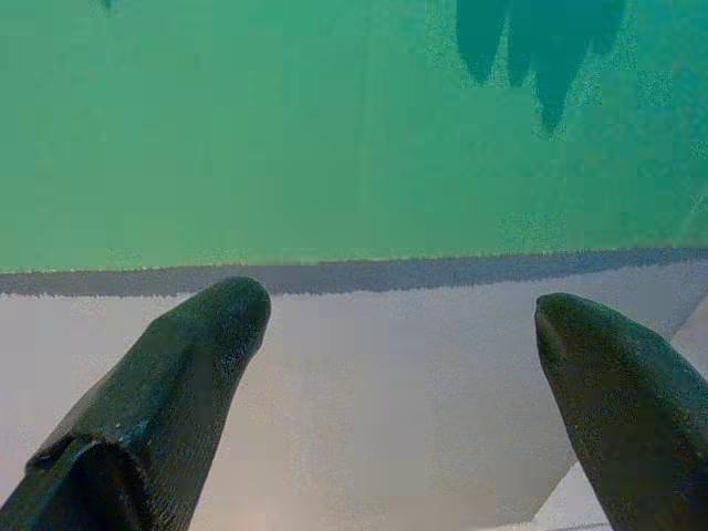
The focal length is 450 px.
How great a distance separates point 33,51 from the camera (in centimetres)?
19.4

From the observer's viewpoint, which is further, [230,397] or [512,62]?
[512,62]

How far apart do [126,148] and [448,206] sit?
181 mm

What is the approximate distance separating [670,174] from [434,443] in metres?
0.355

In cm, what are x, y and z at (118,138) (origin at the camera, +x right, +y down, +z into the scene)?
(-11.9, -6.3, 22.3)

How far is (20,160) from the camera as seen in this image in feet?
0.733

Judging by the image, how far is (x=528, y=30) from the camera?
21.6 centimetres

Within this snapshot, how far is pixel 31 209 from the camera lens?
242 millimetres

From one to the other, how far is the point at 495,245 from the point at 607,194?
0.077 metres

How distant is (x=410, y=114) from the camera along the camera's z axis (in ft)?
0.774

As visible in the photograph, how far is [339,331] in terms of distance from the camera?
1.159ft

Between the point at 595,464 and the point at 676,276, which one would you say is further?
the point at 676,276

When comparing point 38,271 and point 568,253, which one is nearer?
point 38,271

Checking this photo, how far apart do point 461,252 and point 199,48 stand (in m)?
0.198

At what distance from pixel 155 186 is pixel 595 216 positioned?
27.5 cm

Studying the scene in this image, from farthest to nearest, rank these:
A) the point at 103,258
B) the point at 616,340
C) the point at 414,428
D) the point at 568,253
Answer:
the point at 414,428 → the point at 568,253 → the point at 103,258 → the point at 616,340

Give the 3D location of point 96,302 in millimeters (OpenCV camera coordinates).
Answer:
(-173, 25, 298)

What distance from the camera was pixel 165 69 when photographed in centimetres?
20.5

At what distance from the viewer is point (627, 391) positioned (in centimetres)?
6.9

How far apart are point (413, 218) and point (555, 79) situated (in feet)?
0.353

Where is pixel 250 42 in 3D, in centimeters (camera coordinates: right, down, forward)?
(-4.9, -10.1, 20.4)

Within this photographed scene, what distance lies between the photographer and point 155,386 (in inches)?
2.49

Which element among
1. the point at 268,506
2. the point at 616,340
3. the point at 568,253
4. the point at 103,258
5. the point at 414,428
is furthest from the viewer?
the point at 268,506
